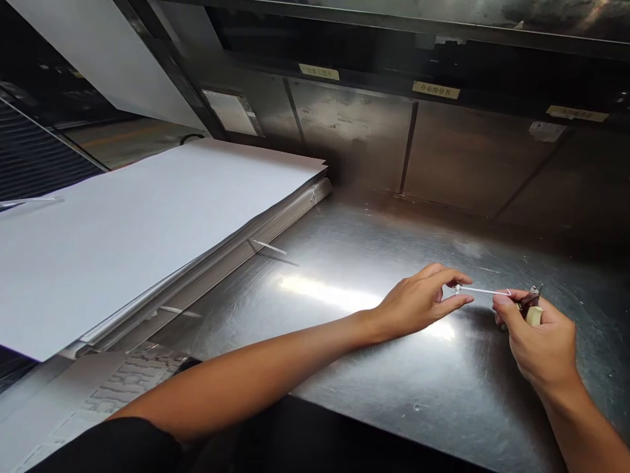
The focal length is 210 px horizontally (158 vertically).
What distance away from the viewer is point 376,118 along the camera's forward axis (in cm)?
38.4

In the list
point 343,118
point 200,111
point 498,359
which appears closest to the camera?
point 498,359

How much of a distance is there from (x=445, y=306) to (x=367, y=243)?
23.0 cm

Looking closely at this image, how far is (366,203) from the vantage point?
51.7 centimetres

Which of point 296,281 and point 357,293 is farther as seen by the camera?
point 296,281

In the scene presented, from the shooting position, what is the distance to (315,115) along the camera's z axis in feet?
1.503

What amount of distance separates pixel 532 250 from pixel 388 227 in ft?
1.094

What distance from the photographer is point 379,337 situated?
0.235 m

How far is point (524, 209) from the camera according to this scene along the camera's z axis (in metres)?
0.360

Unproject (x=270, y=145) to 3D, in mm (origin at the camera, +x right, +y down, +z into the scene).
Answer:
(-101, -311, 619)

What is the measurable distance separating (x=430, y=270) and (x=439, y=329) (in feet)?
0.448

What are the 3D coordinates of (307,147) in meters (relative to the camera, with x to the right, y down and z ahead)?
(-0.013, -0.288, 0.552)

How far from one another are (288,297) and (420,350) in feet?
0.767

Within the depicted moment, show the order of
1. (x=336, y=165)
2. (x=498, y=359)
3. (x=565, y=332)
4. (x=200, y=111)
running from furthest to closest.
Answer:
(x=200, y=111) > (x=336, y=165) > (x=498, y=359) > (x=565, y=332)

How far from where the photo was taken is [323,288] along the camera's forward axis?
1.238 ft

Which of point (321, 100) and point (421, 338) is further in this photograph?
point (321, 100)

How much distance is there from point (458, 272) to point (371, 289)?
0.160m

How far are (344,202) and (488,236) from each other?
37.1cm

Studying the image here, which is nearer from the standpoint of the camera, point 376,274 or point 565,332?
point 565,332

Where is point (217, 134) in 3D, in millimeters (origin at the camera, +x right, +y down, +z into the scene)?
(-240, -365, 702)

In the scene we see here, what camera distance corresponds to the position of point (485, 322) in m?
0.268

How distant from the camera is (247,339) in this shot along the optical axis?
0.355 meters

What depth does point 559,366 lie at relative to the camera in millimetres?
142
